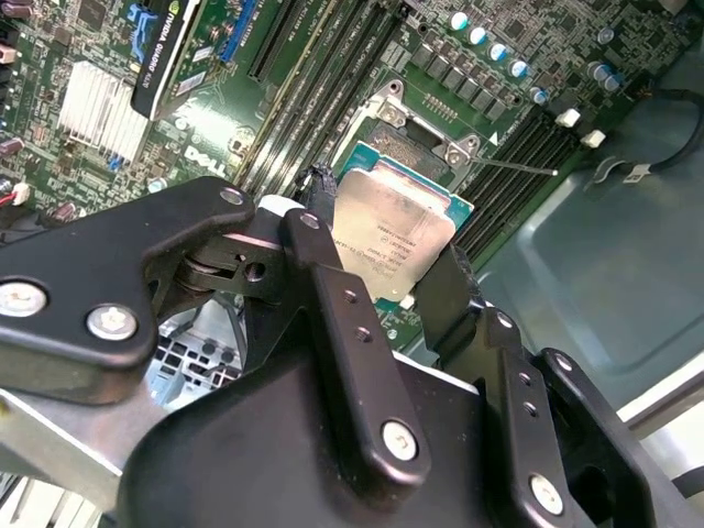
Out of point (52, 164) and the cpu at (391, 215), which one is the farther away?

point (52, 164)

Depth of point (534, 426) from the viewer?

3.3 in

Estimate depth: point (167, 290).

3.9 in

